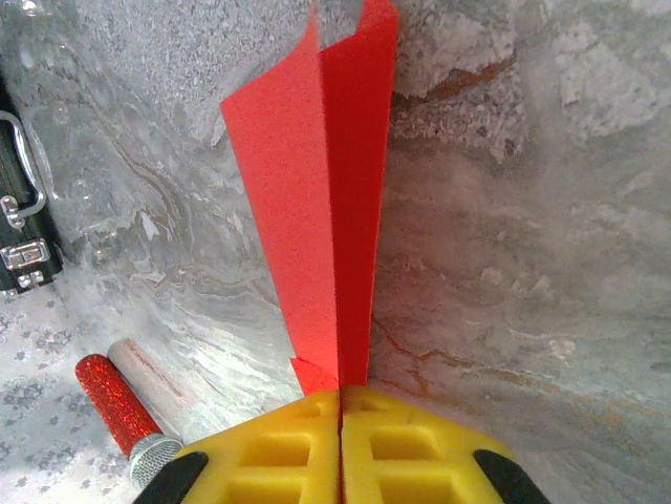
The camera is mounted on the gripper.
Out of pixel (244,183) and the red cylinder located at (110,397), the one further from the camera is the red cylinder located at (110,397).
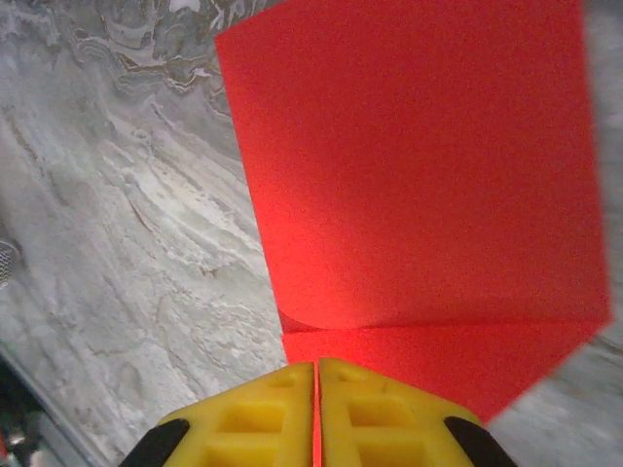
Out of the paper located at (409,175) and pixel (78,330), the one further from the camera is pixel (78,330).
